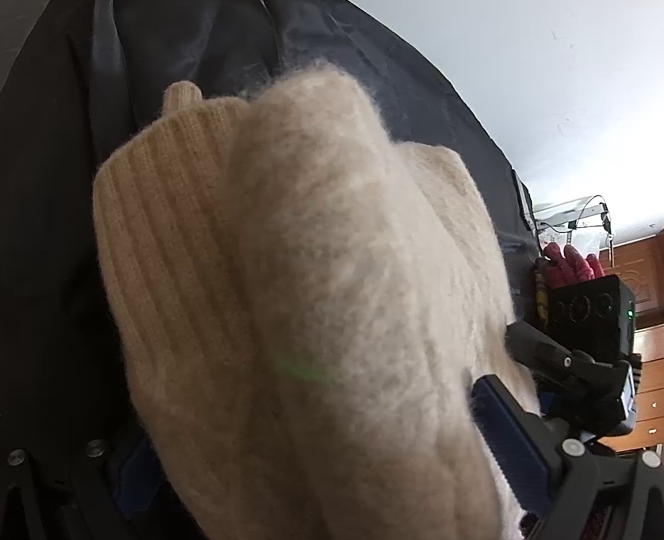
depth reading for the spot at pixel [457, 104] - 436 millimetres
line length the spot at pixel [199, 331] to the spot at pixel [457, 104] - 506 millimetres
viewer distance to the spot at pixel [268, 184] - 71 millimetres
farther one between the spot at pixel [402, 86] and the spot at pixel [310, 248] - the spot at pixel [402, 86]
camera distance the spot at pixel [573, 94] minus the spot at pixel [489, 392] - 323 millimetres
